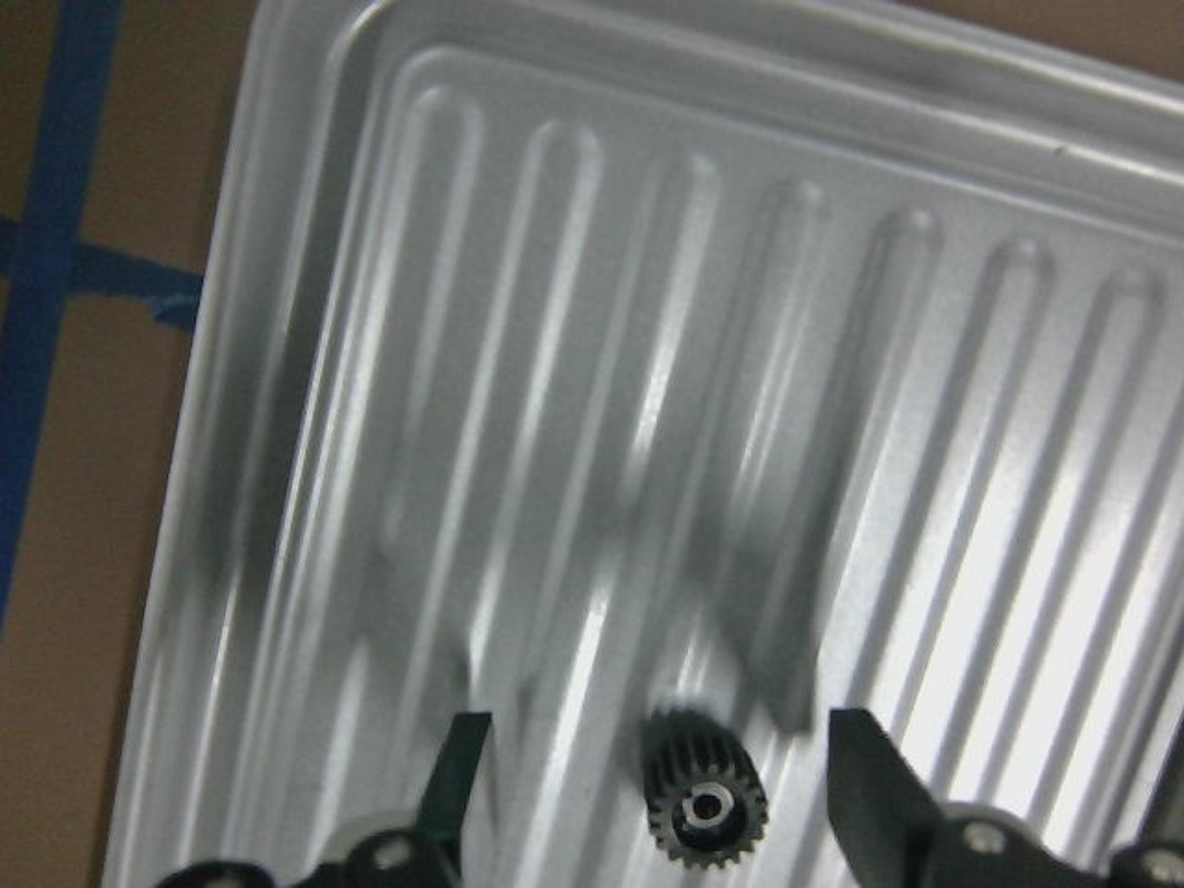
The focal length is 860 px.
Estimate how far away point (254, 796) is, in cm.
16.1
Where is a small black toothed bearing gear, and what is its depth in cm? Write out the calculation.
Position in the image: (705, 794)
Opposite edges: (648, 805), (764, 788)
Span in pixels = √((764 − 648)² + (805 − 788)²) = 117 px
Physical span ≈ 2.0 cm
Distance = focal length × physical span ÷ span in pixels = 860 × 2.0 ÷ 117 = 14.7 cm
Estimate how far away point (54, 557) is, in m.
0.15
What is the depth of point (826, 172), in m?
0.14
